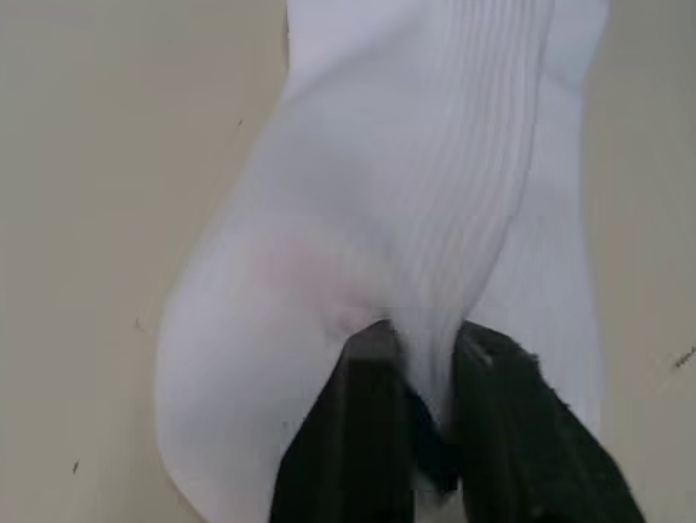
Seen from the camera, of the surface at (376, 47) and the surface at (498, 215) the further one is the surface at (376, 47).
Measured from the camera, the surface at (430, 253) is 10.2 centimetres away.
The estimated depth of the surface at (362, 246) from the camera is 10.4 centimetres.
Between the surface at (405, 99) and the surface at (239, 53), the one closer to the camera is the surface at (405, 99).
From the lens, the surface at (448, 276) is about 9.9 centimetres away.
